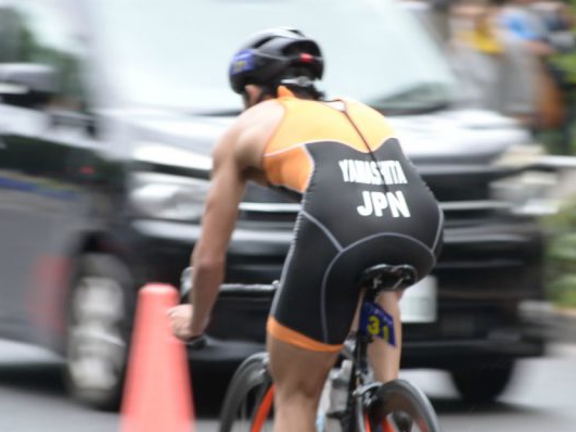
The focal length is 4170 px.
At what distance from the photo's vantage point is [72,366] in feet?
56.9

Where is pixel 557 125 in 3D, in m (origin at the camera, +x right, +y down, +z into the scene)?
(2.03, -0.68, 31.50)

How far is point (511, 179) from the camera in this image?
17404mm

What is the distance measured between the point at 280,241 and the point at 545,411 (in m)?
2.34

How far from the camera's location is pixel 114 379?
16.9 m

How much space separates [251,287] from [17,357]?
36.3 ft

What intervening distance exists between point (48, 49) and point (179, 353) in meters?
5.37

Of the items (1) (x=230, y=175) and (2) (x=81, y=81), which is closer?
(1) (x=230, y=175)

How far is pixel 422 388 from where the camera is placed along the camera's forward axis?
19374mm

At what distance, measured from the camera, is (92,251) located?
17.2 metres

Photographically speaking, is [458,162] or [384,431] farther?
[458,162]

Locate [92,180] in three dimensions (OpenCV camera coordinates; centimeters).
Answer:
(-80, -14, 1703)

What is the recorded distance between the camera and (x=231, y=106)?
1750 cm

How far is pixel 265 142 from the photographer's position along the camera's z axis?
1037 cm

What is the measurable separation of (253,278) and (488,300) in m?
1.35

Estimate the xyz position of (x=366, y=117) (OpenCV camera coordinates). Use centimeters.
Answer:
(20, -25, 1072)

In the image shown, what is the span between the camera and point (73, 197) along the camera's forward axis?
56.9ft

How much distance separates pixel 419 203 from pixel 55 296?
730cm

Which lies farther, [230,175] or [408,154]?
[408,154]

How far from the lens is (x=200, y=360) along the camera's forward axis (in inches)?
643

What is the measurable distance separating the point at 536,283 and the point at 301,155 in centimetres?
711
